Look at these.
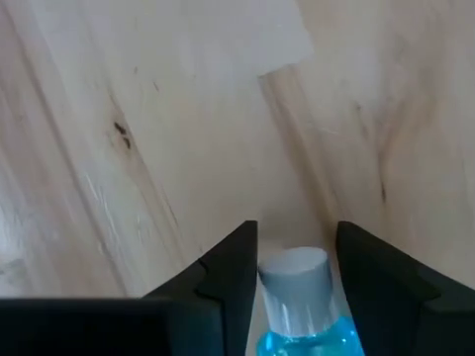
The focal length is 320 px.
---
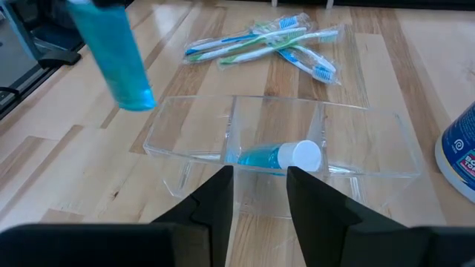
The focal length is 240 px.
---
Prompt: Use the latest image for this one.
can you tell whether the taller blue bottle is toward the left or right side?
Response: left

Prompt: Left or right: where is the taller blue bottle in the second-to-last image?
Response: right

